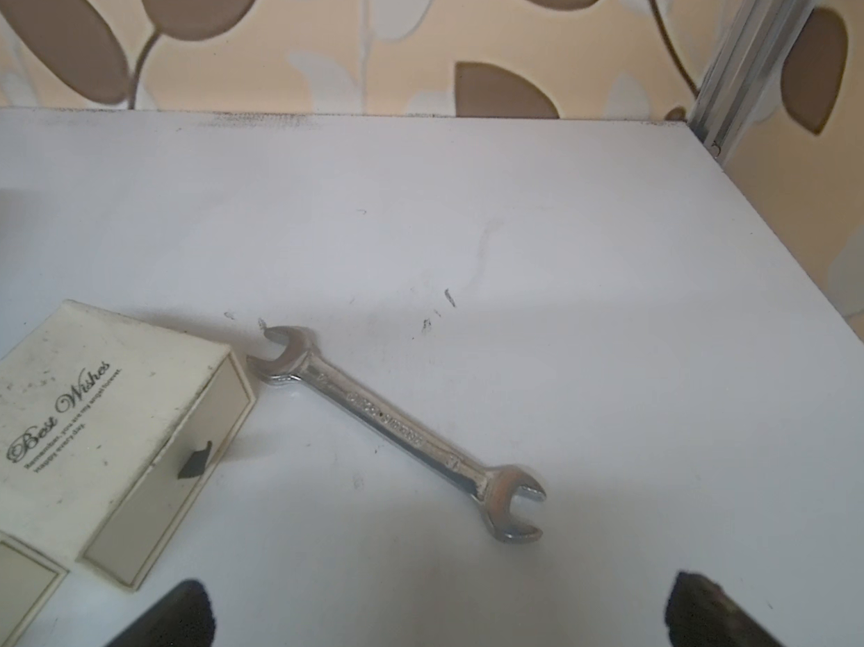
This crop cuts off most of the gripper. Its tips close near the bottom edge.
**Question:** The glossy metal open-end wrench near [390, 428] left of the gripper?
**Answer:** Yes.

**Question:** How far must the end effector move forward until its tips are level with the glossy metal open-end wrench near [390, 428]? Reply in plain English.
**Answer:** Counting only the direction the gripper points, the glossy metal open-end wrench near [390, 428] is ahead of the jaw tips by 100 millimetres.

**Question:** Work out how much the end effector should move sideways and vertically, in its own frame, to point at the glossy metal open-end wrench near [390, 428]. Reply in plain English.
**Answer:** To line the gripper up with the glossy metal open-end wrench near [390, 428] in its own frame, it should move 17 millimetres left and 30 millimetres down.

